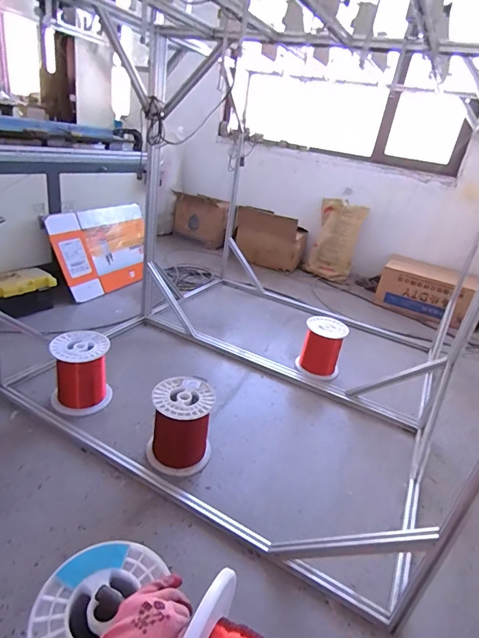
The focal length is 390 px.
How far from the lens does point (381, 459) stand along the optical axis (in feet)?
4.52

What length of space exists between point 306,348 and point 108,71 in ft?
6.55

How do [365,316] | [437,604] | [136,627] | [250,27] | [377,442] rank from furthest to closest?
[365,316]
[377,442]
[250,27]
[437,604]
[136,627]

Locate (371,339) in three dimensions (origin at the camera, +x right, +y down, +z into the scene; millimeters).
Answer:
(737, 113, 2159)

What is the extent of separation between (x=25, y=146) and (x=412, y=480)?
226.2cm

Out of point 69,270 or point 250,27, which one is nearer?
point 250,27

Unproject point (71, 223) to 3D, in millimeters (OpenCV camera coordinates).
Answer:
(-950, -538, 2190)

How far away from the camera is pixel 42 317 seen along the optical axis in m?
1.99

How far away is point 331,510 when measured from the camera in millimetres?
1167

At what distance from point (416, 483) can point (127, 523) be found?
923 millimetres

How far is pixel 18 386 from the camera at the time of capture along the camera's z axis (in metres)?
1.45

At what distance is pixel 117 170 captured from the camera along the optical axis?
2428 mm

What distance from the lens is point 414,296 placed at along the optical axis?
253.5cm

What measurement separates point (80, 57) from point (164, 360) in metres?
1.78

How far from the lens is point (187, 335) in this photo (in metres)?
1.96

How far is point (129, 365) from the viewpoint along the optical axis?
1.73 m

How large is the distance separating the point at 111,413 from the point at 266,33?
1.42 meters

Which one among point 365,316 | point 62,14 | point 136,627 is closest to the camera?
point 136,627

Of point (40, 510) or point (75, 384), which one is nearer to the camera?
point (40, 510)

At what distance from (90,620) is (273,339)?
165.1 cm

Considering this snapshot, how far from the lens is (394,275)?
8.427ft

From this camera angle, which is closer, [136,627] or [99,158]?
[136,627]

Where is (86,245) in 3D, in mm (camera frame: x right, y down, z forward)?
(-882, -426, 2236)
